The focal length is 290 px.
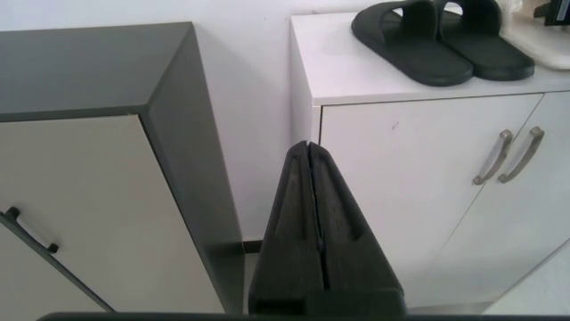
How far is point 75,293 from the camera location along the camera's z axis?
0.528 m

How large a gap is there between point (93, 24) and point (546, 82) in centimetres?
59.0

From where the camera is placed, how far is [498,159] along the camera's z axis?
0.329 meters

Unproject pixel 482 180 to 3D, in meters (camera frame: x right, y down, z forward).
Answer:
(0.250, 0.019, 0.363)

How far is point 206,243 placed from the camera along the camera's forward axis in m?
0.475

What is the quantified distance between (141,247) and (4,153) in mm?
206

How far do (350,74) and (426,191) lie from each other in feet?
0.656

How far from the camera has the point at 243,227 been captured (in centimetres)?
85.2

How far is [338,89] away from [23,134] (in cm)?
32.0

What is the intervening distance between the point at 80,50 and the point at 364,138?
37.4 centimetres

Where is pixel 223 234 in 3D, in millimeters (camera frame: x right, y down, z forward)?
(-130, 145, 615)

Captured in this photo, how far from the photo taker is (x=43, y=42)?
39.3cm

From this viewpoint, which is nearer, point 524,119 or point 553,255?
point 524,119

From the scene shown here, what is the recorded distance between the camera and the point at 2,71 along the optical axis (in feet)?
1.087

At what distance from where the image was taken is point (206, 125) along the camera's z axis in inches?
20.19

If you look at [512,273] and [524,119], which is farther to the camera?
[512,273]

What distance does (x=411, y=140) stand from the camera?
0.319 meters

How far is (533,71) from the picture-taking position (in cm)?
27.4

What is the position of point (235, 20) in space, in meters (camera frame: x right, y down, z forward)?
(-0.079, -0.232, 0.463)

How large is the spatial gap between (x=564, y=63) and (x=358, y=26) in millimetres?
205

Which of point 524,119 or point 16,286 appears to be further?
point 16,286
